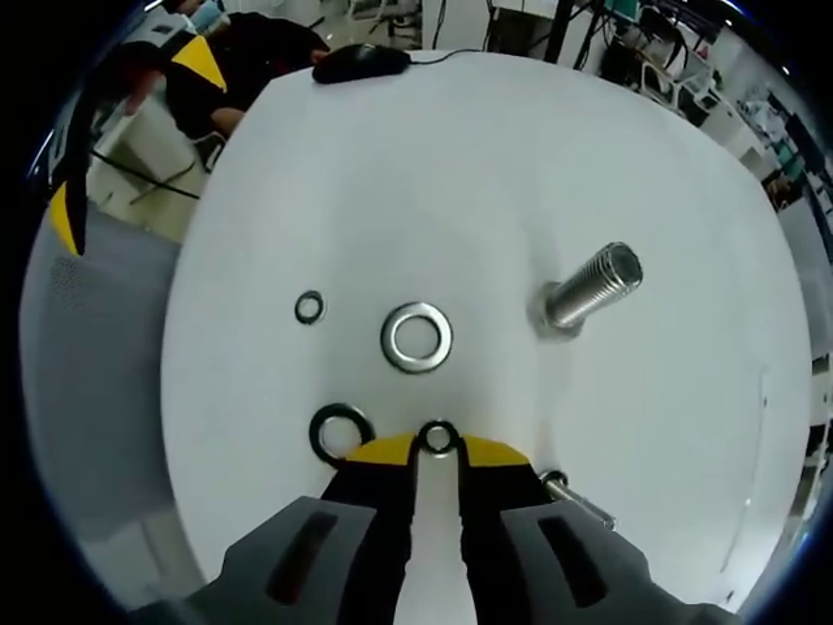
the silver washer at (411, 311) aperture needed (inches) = 1.4
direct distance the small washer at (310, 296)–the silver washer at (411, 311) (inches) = 2.2
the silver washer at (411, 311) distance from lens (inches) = 5.4
